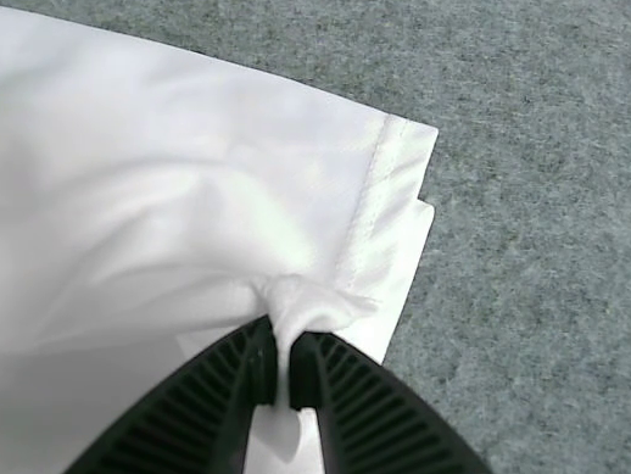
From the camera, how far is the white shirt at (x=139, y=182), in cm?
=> 18.6cm.
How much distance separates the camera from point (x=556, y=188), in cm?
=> 21.4cm.
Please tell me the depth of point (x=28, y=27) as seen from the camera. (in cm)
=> 21.5cm.
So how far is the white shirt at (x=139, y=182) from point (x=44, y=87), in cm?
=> 5.1cm.
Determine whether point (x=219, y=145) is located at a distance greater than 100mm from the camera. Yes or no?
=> Yes.
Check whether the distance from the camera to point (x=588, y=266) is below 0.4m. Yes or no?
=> Yes.
